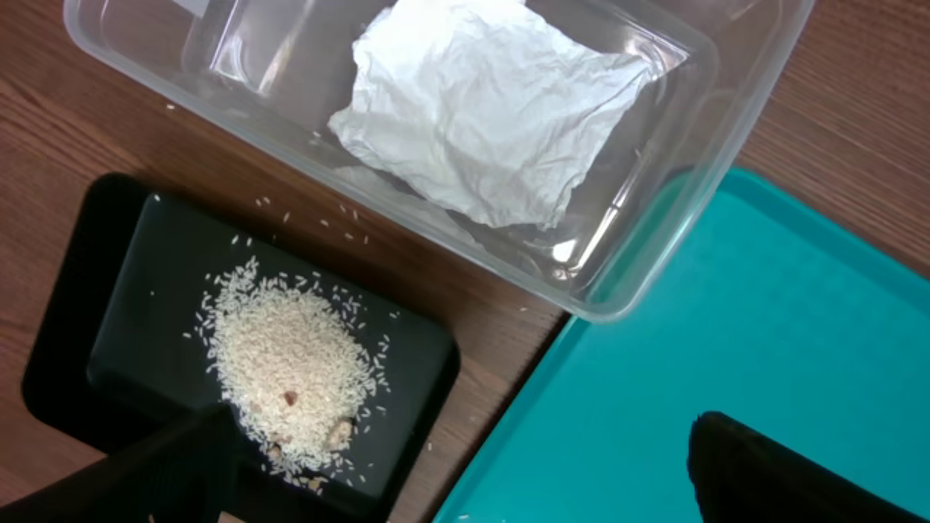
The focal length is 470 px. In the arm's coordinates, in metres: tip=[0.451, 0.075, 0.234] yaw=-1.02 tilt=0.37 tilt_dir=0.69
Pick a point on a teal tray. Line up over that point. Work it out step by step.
Teal tray: pixel (773, 333)
Going straight down, the gripper lands at: (484, 281)
Gap right in the picture ≈ 0.197 m
Gap up in the picture ≈ -0.032 m
Picture right, in the arm's axes = (cos(yaw), sin(yaw)) = (cos(-1.02), sin(-1.02)) = (0.523, -0.852)
Picture up, in the arm's axes = (-sin(yaw), cos(yaw)) = (0.852, 0.523)
Move = gap right × picture right + gap up × picture up = 0.197 × (0.523, -0.852) + (-0.032) × (0.852, 0.523) = (0.076, -0.185) m
Goal = tip + move = (0.451, 0.075) + (0.076, -0.185) = (0.527, -0.110) m
Length of the move = √(0.076² + (-0.185)²) = 0.200 m
Lined up to begin with (within 0.02 m)? 0.200 ≥ 0.02, so no
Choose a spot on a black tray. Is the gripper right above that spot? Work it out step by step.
Black tray: pixel (147, 247)
Going straight down, the gripper lands at: (484, 281)
Gap right in the picture ≈ -0.252 m
Gap up in the picture ≈ 0.021 m
Picture right, in the arm's axes = (cos(yaw), sin(yaw)) = (cos(-1.02), sin(-1.02)) = (0.523, -0.852)
Picture up, in the arm's axes = (-sin(yaw), cos(yaw)) = (0.852, 0.523)
Move = gap right × picture right + gap up × picture up = -0.252 × (0.523, -0.852) + 0.021 × (0.852, 0.523) = (-0.114, 0.226) m
Goal = tip + move = (0.451, 0.075) + (-0.114, 0.226) = (0.337, 0.301) m
Length of the move = √((-0.114)² + 0.226²) = 0.253 m
Lined up (within 0.02 m)? 0.253 ≥ 0.02, so no
